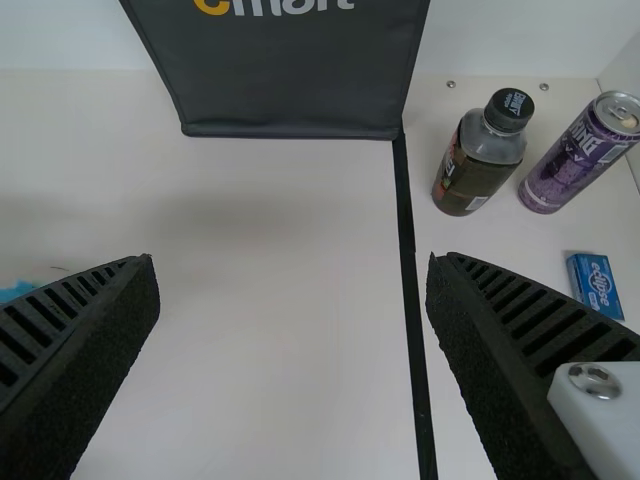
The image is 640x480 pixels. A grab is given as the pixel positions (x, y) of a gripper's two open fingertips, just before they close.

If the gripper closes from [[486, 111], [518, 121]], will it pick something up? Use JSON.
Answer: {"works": false, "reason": "too_narrow"}

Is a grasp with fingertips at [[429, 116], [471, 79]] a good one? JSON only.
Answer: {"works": false, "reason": "misses"}

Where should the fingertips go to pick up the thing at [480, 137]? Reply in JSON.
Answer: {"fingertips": [[459, 116], [538, 144]]}

